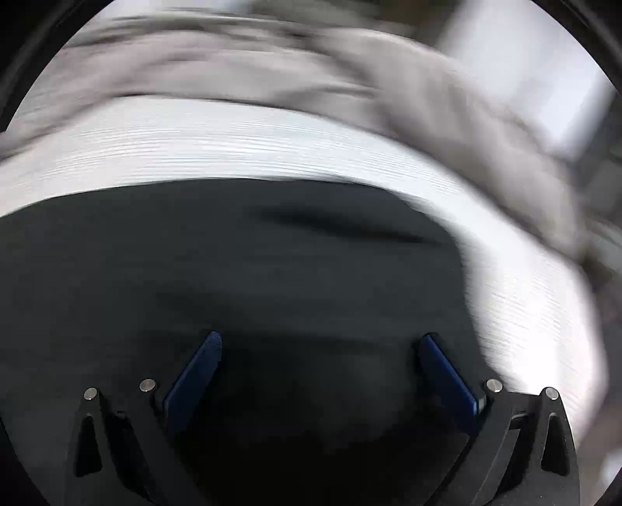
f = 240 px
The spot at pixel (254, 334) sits 0.138 metres from the camera.
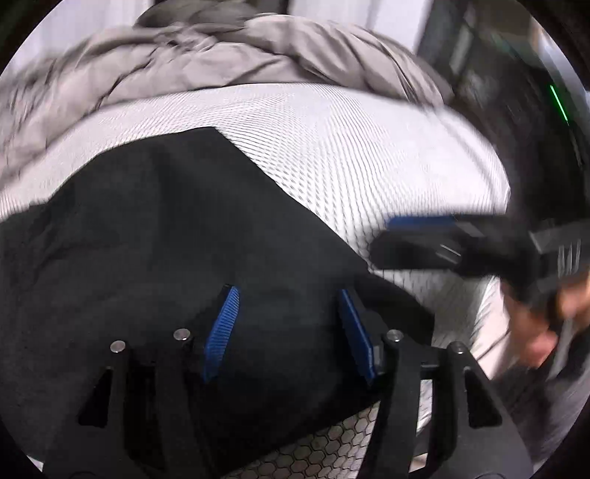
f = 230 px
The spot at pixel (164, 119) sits 0.345 metres from the camera.
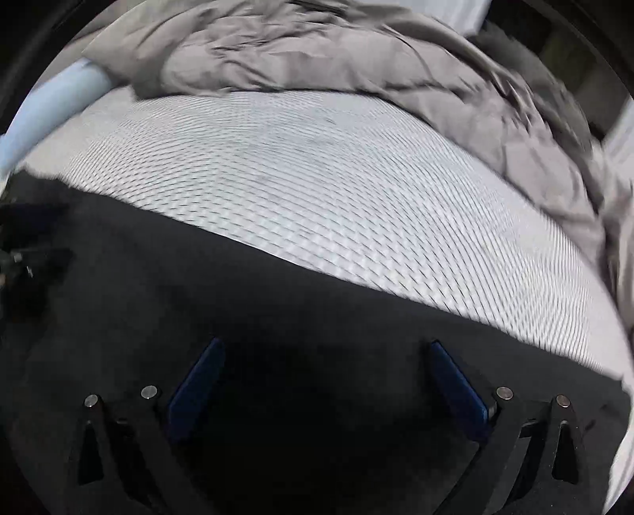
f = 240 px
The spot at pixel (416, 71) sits 0.262 metres from the camera.
